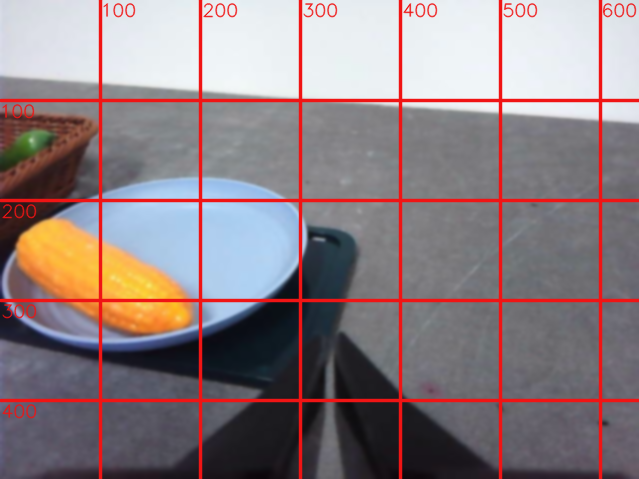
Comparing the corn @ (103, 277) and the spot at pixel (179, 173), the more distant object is the spot at pixel (179, 173).
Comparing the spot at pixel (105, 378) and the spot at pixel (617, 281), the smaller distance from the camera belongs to the spot at pixel (105, 378).
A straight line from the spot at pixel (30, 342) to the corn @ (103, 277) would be seven centimetres long.
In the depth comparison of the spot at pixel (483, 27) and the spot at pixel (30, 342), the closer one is the spot at pixel (30, 342).
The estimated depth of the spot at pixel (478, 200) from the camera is forty-five centimetres.
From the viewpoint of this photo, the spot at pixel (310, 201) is forty-four centimetres away.
